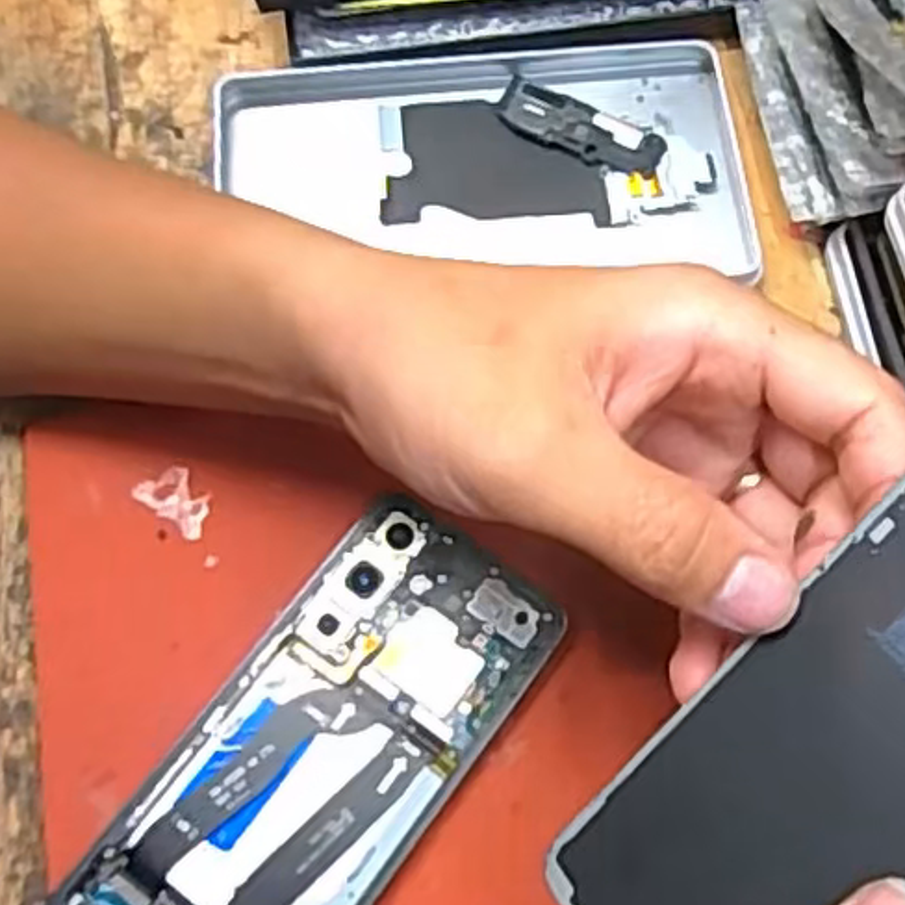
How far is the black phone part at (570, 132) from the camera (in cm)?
40.2
